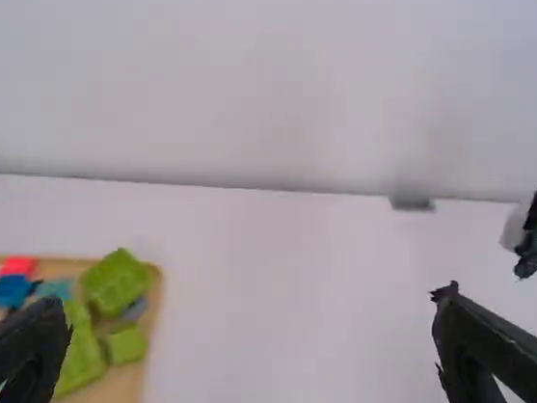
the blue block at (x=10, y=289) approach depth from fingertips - 10.2 in
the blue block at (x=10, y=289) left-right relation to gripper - left
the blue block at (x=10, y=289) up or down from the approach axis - down
